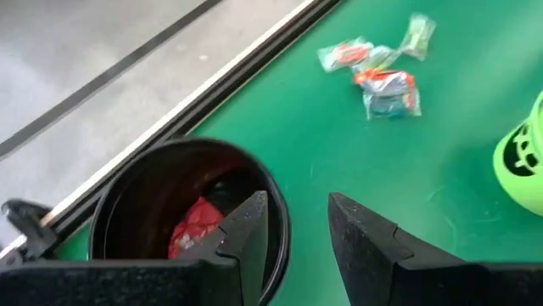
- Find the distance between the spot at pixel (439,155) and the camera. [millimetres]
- 332 mm.
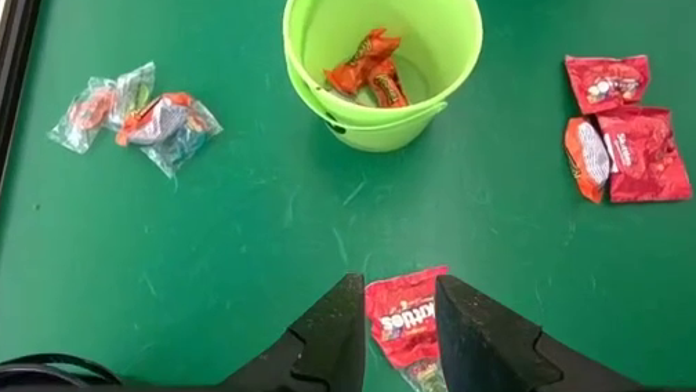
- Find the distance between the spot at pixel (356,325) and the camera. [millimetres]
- 81 mm.
